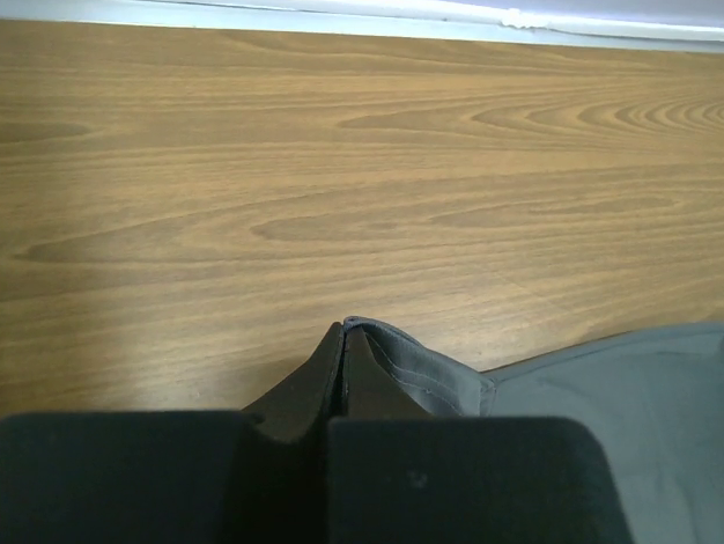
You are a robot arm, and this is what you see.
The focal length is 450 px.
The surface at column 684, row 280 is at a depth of 0.333 m.
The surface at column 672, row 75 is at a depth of 0.382 m.
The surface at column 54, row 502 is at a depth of 0.030 m.
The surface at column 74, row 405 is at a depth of 0.227 m.
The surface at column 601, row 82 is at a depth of 0.361 m.
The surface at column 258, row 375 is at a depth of 0.250 m.
